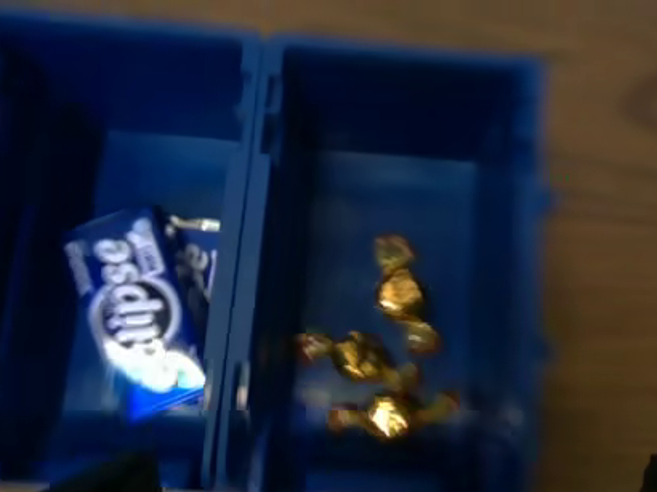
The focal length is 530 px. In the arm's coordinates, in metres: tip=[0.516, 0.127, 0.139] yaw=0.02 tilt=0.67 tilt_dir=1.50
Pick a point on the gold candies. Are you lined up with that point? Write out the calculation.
Gold candies: pixel (375, 361)
Spot straight below the gripper: (386, 413)
Offset right in the image ≈ -0.006 m
Offset up in the image ≈ 0.023 m
Image right, in the arm's axes = (cos(yaw), sin(yaw)) = (cos(0.02), sin(0.02)) = (1.000, 0.020)
Image up, in the arm's axes = (-sin(yaw), cos(yaw)) = (-0.020, 1.000)
Move = offset right × image right + offset up × image up = -0.006 × (1.000, 0.020) + 0.023 × (-0.020, 1.000) = (-0.006, 0.023) m
Goal = tip + move = (0.516, 0.127) + (-0.006, 0.023) = (0.510, 0.150) m
Distance to move = √((-0.006)² + 0.023²) = 0.024 m
Lined up (within 0.02 m)? 0.024 ≥ 0.02, so no
